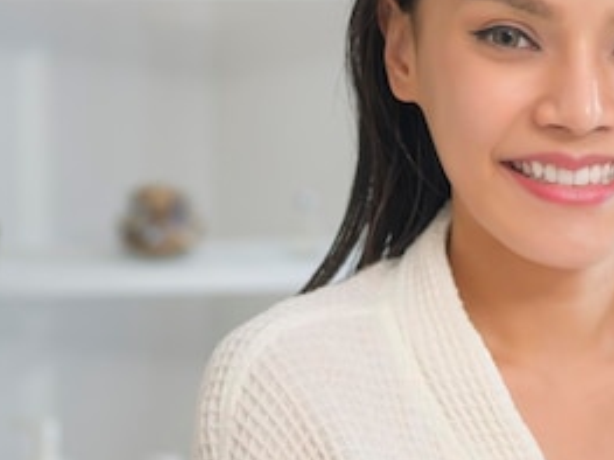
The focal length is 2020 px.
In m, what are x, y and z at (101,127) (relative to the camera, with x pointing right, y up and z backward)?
(-0.34, 0.17, -3.37)

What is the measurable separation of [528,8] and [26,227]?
2.11 m

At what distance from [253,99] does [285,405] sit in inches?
89.5

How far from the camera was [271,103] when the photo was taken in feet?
11.6

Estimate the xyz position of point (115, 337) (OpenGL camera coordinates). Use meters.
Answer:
(-0.33, -0.18, -3.45)

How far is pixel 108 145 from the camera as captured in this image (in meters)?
3.38

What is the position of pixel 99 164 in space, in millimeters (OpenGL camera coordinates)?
(-347, 109, -3374)

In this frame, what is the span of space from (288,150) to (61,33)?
0.47m

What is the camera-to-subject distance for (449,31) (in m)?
1.29

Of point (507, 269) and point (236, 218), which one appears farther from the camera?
point (236, 218)

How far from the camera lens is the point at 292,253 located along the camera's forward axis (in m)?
3.12

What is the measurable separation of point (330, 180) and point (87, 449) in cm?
62

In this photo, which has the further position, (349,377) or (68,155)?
(68,155)

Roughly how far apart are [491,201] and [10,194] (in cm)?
205

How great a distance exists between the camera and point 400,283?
1385 millimetres

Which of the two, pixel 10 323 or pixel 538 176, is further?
pixel 10 323

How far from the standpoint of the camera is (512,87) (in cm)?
126

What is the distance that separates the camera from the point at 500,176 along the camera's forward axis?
1284 millimetres

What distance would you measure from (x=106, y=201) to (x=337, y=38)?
50cm

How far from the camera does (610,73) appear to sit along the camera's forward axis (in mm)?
1261

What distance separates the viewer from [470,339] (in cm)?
135
